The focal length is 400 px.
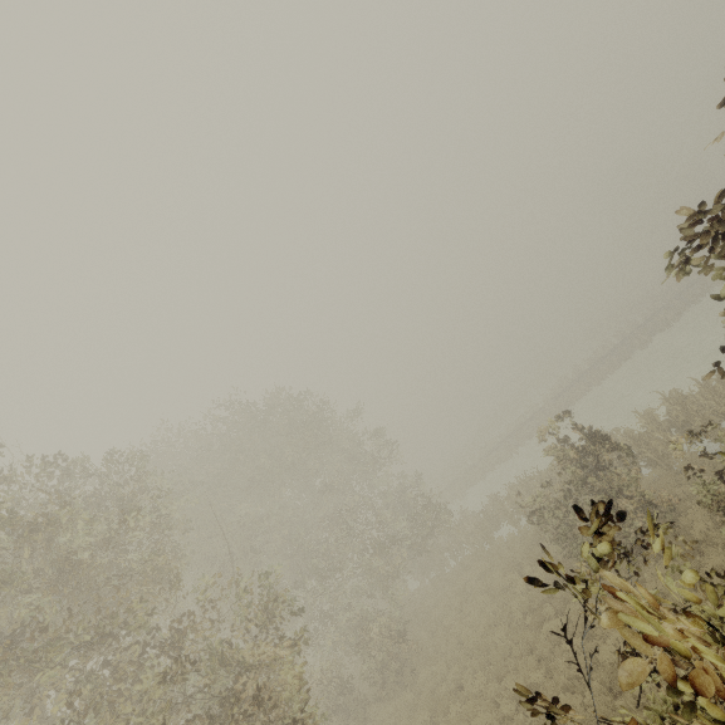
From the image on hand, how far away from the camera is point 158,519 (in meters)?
10.9

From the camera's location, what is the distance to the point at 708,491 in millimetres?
7260

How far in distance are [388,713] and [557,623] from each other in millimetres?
7653

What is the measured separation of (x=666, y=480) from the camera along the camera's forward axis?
43.1 ft

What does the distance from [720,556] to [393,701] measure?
12.0 metres

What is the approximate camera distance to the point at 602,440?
10672mm

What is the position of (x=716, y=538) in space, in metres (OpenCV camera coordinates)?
(8.72, 4.32, 9.86)

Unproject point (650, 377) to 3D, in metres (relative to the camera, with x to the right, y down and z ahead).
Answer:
(20.41, 1.06, 28.15)

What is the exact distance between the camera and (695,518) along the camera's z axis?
1052cm

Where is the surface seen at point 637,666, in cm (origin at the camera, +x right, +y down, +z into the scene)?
(73, 81, 108)

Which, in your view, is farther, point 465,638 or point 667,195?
point 667,195

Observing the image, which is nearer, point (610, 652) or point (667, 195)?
point (610, 652)

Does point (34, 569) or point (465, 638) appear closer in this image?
point (34, 569)

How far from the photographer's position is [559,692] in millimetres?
9775

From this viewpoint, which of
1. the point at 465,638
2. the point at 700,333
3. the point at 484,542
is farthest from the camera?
the point at 700,333

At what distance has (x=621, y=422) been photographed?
81.4 ft

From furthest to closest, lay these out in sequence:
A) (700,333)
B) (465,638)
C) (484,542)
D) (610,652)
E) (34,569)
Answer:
(700,333)
(484,542)
(465,638)
(610,652)
(34,569)

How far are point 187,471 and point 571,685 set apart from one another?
18.0 m

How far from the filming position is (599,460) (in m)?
10.8

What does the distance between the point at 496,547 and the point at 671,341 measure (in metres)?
24.1

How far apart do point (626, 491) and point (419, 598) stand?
51.6 ft
